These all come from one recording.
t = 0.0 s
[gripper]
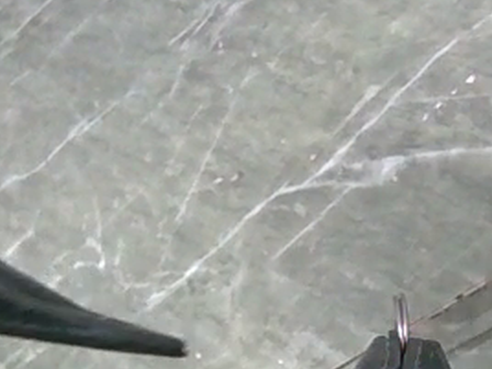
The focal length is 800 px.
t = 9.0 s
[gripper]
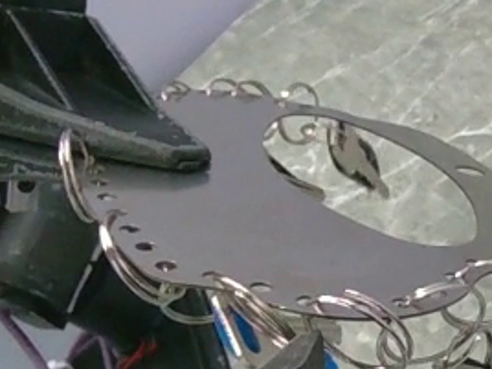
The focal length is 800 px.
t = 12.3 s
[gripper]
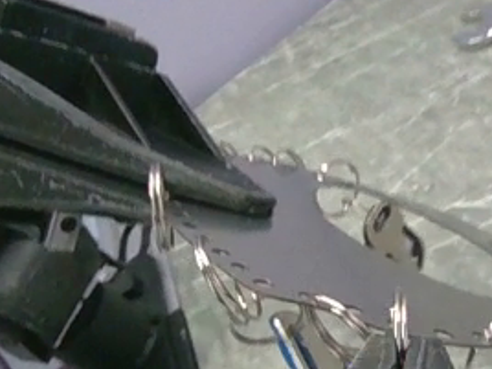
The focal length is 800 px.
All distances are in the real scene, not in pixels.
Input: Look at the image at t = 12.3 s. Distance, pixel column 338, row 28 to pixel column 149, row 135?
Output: Around 541 millimetres, point to point.
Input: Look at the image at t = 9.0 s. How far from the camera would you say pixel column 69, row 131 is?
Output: Roughly 216 millimetres.
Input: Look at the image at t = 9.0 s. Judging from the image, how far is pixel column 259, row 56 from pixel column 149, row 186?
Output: Just about 547 millimetres.
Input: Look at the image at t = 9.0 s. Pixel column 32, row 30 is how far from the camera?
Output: It's 260 millimetres away.
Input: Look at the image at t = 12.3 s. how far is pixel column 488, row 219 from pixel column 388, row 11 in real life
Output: Roughly 296 millimetres.
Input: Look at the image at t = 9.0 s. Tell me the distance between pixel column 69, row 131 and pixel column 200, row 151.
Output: Somewhere around 32 millimetres.
